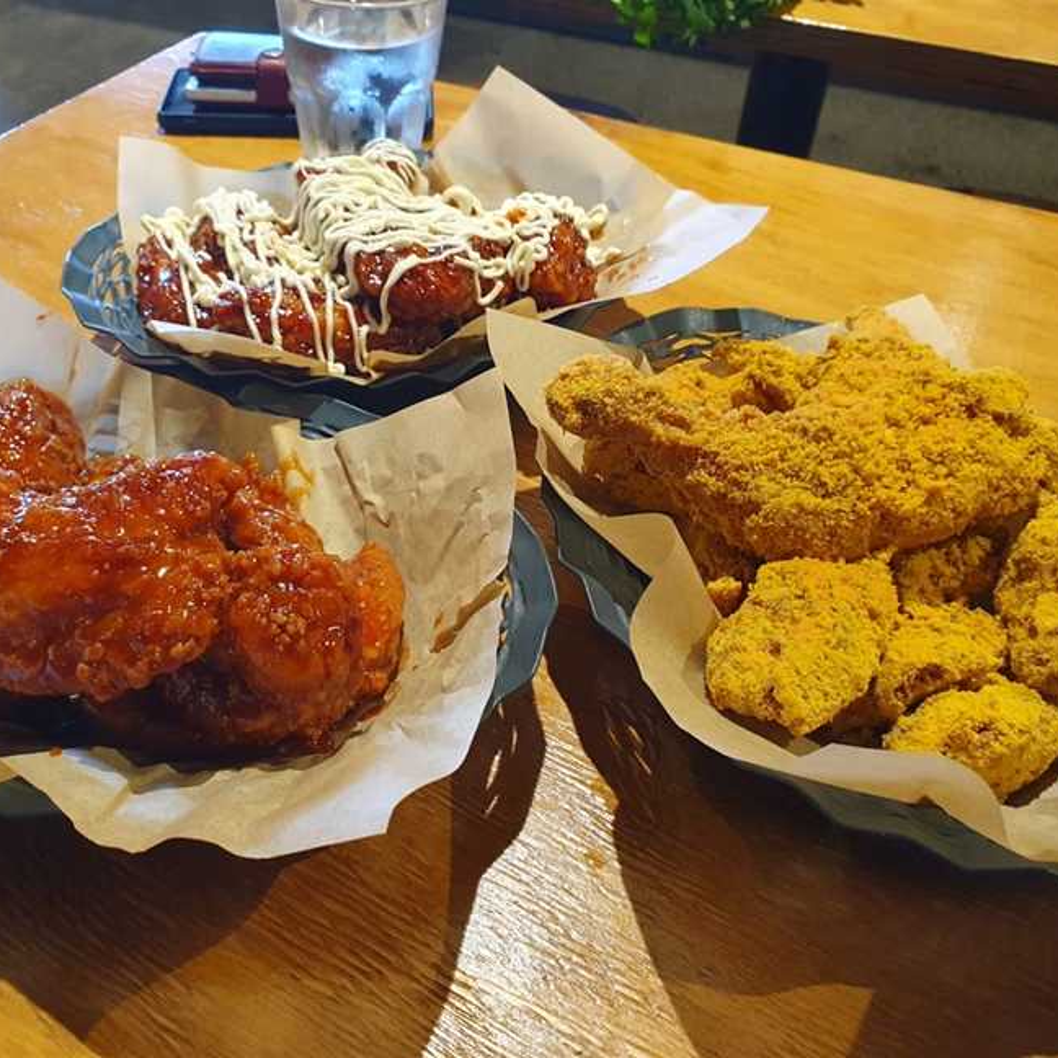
> need distance the white parchment paper liner at column 490, row 170 to the fried chicken piece at column 97, row 583
Report lengths in centimeters. A rough figure will do.
Roughly 35 cm
> Work out whether the cheese powder coated chicken at column 869, row 539 or the white parchment paper liner at column 490, row 170 is the more distant one.
The white parchment paper liner
> Could you tell me how long the white parchment paper liner at column 490, row 170 is in the real world, in centimeters? A rough figure will do.
Roughly 28 cm
> At what distance from the camera does the fried chicken piece at column 97, row 583 appear, in centimeters? A rough figure will do.
Roughly 39 cm
